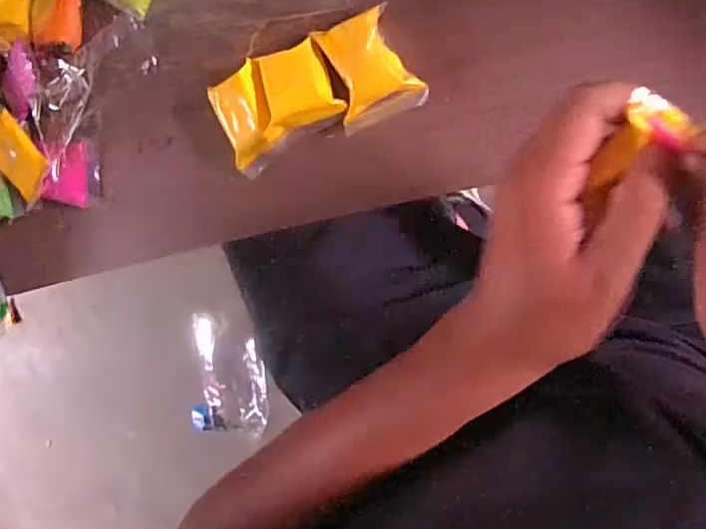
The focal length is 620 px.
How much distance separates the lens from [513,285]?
0.258m

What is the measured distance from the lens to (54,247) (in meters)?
0.501

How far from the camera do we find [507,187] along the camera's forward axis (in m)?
0.255

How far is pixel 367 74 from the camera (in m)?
0.349

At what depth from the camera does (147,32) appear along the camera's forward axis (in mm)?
404

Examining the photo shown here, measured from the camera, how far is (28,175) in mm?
464

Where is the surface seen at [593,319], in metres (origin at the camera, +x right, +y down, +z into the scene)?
(0.102, 0.024, 0.247)

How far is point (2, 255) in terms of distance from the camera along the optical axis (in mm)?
523

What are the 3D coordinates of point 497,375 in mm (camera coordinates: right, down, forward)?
(68, 53, 283)

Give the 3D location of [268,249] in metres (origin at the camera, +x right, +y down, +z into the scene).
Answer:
(-0.078, -0.014, 0.564)

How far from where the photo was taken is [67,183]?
0.459m

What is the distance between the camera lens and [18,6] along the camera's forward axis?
41.7 cm
